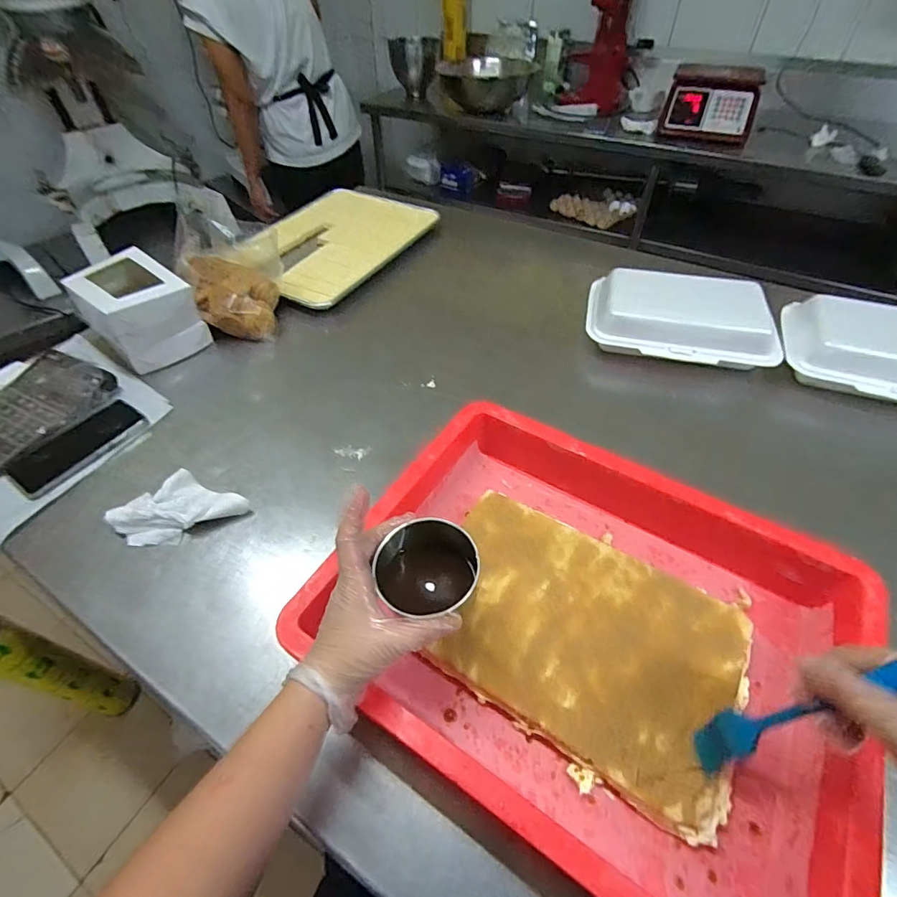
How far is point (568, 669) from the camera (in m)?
0.430
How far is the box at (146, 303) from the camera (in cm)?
79.0
